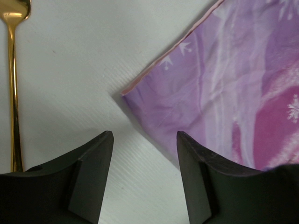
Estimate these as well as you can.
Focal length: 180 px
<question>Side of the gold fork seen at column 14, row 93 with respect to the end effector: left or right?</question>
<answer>left</answer>
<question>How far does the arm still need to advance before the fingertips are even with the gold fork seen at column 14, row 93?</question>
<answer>1.1 centimeters</answer>
